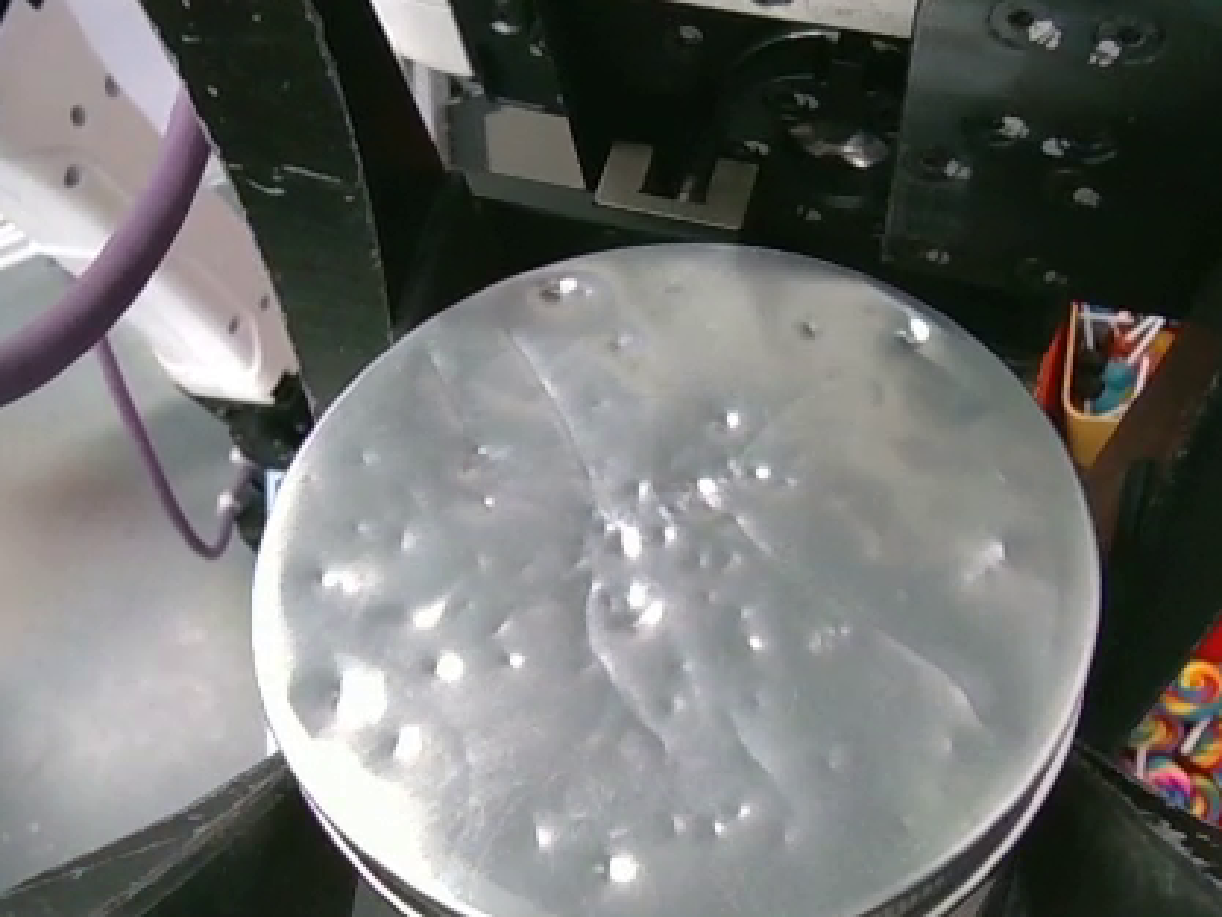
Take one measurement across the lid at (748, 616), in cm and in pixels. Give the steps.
Real span ≈ 7.7 cm
Endpoints: (256, 616), (1094, 616)
Apparent span = 1094 - 256 = 838 px
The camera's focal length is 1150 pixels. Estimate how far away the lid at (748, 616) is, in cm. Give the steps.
Distance = focal length × real span / apparent span = 1150 × 7.7 / 838 = 10.6 cm
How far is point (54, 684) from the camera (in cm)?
69.4
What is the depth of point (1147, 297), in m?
0.138
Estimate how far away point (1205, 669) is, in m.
0.475
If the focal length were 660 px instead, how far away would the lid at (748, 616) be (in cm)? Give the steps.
Distance = focal length × real span / apparent span = 660 × 7.7 / 838 = 6.1 cm
